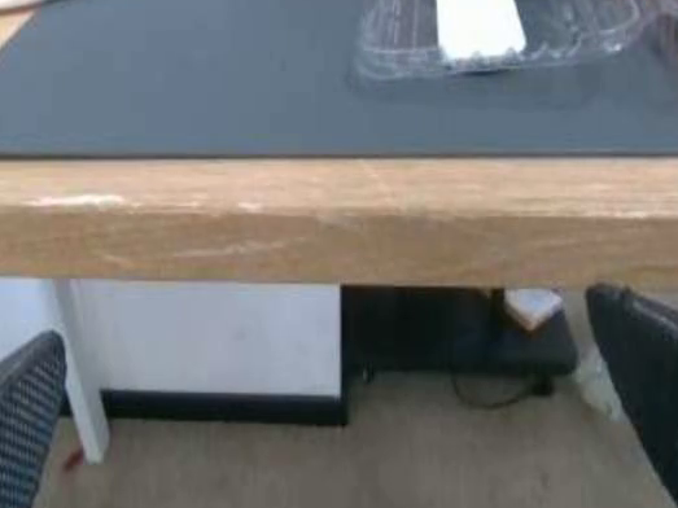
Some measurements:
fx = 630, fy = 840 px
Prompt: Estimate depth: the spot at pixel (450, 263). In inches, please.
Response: 7.9 in

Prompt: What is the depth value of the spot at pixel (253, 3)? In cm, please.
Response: 32.1 cm

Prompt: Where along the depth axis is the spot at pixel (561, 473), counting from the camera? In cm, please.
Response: 106.7 cm

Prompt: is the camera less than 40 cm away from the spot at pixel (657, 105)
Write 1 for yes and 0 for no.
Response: 1

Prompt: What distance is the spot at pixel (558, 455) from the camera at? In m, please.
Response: 1.092 m

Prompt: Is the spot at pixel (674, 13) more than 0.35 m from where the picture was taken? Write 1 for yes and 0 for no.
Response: 0

